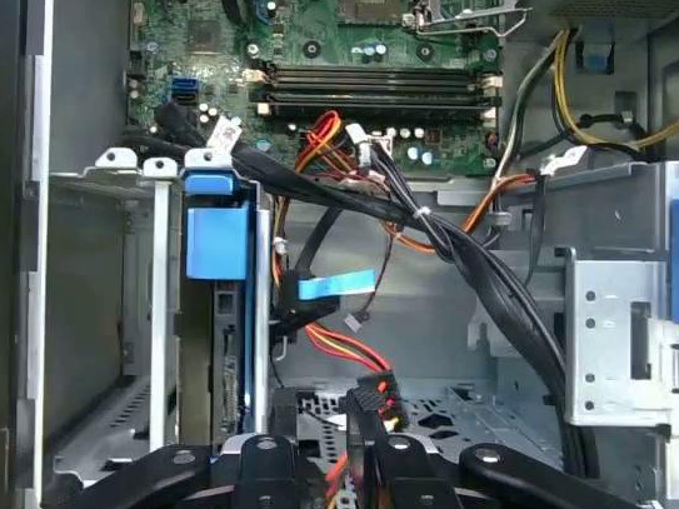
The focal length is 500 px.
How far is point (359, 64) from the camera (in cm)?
32.7
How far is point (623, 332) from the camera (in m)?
0.18
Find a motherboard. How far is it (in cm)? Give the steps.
Pixel: (274, 20)
Opposite edges: (131, 41), (499, 46)
Size in the image = √((499 − 131)² + (46 − 41)²) = 368 px
True size ≈ 24.5 cm
Distance from the camera = focal length × true size / size in the image = 500 × 24.5 / 368 = 33.3 cm
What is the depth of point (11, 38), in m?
0.17
